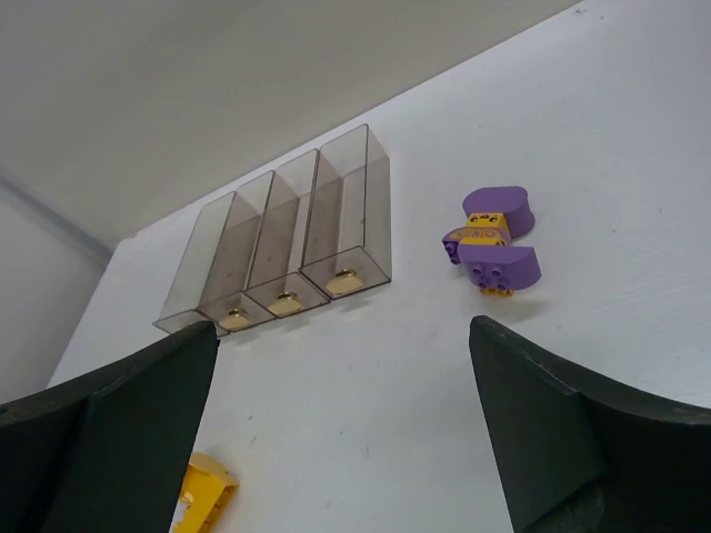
Checking: how far is the spot at (x=630, y=203) from my camera right now (inches)? Leave out the unit. Answer: 14.7
Tell me if the spot at (x=526, y=113) is farther away than the spot at (x=141, y=337). Answer: no
What's the as-the-crow-flies distance from the spot at (x=141, y=337) to the spot at (x=11, y=232) (inches)? Leave out the unit. Answer: 18.1
Assess if the spot at (x=669, y=419) is at a larger distance from the camera than the spot at (x=11, y=232). Answer: no
ok so the spot at (x=690, y=68) and the spot at (x=27, y=79), which one is further away from the camera in this shot Answer: spot at (x=27, y=79)
Tell me the distance between the spot at (x=669, y=419) and the spot at (x=27, y=79). Measure in inches. Leave out the unit. Answer: 36.7
